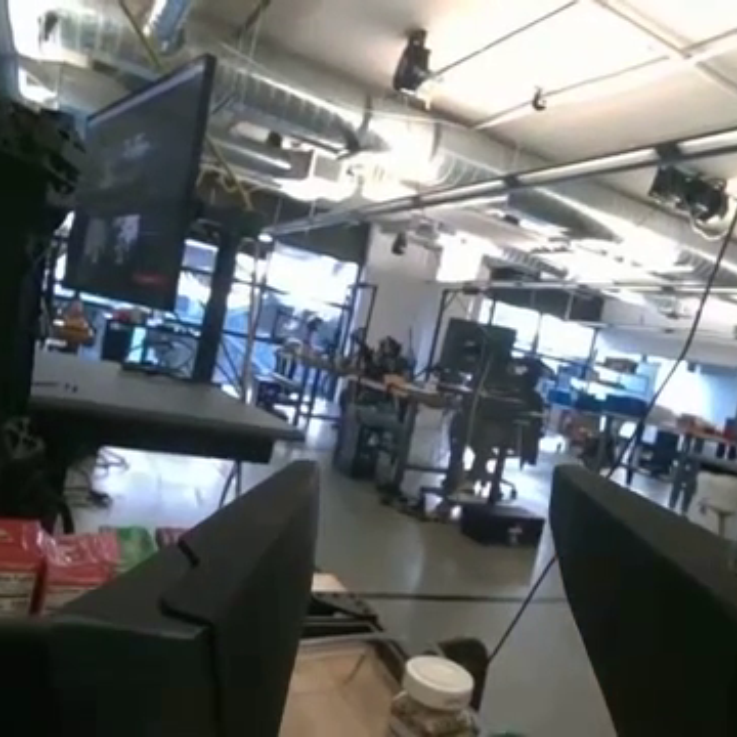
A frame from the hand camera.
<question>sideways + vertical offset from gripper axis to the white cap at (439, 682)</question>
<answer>Move 22 mm right and 274 mm down.</answer>
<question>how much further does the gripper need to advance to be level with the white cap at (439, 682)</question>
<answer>Around 226 mm to go.</answer>
